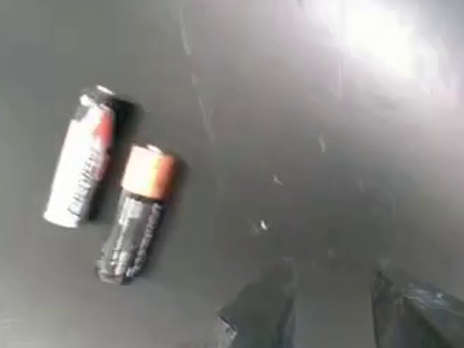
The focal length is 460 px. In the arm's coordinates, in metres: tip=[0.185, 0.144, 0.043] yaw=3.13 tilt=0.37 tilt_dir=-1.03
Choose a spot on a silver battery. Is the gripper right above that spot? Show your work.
Silver battery: at (81, 155)
Going straight down, the gripper lands at: (343, 248)
Error right in the picture ≈ -0.090 m
Error up in the picture ≈ 0.032 m
Picture right, in the arm's axes = (cos(yaw), sin(yaw)) = (cos(3.13), sin(3.13)) = (-1.000, 0.012)
Picture up, in the arm's axes = (-sin(yaw), cos(yaw)) = (-0.012, -1.000)
Move = error right * picture right + error up * picture up = -0.090 * (-1.000, 0.012) + 0.032 * (-0.012, -1.000) = (0.090, -0.033) m
Target = tip + move = (0.185, 0.144) + (0.090, -0.033) = (0.275, 0.111) m
Length of the move = sqrt(0.090^2 + (-0.033)^2) = 0.096 m
Lined up (within 0.02 m)? 0.096 >= 0.02, so no
